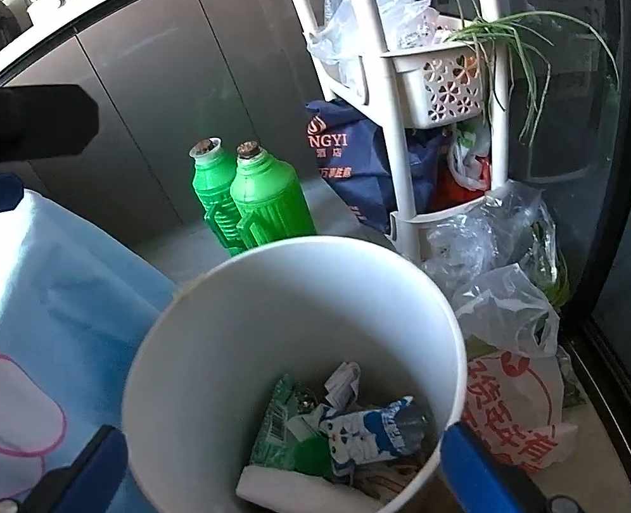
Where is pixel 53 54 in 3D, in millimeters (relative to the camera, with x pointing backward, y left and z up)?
(-704, 616, 532)

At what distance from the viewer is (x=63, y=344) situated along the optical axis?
0.609 feet

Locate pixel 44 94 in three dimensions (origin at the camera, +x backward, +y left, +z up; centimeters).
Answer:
(-6.7, 5.9, 4.0)

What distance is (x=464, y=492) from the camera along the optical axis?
8.6 centimetres

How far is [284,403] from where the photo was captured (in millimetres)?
329

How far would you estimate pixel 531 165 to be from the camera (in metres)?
0.564

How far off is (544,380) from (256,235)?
56.3 centimetres

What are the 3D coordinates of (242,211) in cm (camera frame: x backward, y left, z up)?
(-70.5, 13.2, 8.3)

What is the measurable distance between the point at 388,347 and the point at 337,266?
81 mm

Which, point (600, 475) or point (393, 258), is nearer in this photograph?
point (393, 258)

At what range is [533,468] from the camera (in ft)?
1.481

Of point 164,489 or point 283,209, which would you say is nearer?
point 164,489

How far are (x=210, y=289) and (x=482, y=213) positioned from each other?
437 mm

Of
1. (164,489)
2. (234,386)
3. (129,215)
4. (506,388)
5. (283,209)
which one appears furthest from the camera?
(129,215)

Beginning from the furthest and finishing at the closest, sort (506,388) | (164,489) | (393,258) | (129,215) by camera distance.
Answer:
1. (129,215)
2. (506,388)
3. (393,258)
4. (164,489)

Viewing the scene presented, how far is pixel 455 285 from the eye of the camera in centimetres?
55.2

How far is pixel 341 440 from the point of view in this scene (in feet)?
0.887

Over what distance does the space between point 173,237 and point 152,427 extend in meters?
0.999

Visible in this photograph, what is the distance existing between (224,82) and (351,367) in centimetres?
82.7

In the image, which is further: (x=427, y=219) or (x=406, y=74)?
(x=427, y=219)

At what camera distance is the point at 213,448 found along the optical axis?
270mm

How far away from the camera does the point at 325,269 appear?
26.5 centimetres

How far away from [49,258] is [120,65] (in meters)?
0.818
